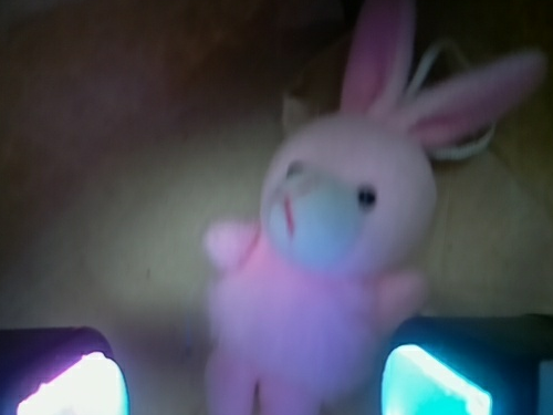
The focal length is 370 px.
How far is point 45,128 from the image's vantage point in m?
0.104

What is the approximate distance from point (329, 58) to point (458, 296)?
0.075 meters

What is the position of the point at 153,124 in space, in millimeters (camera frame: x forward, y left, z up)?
(104, 36, 24)

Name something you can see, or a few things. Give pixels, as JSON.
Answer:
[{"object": "pink bunny", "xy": [320, 273]}]

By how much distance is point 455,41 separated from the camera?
105 millimetres

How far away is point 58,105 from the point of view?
0.104 m

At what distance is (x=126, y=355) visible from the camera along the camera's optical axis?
0.319 ft

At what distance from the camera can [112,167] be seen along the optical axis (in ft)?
0.338

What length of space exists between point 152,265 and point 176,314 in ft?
0.051

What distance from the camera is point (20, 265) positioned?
0.327 feet

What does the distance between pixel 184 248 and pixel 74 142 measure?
1.82 inches

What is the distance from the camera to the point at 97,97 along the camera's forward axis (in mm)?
104

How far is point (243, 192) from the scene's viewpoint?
102mm

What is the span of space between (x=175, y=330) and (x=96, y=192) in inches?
1.82

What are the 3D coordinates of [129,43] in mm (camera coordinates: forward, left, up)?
(106, 43, 49)
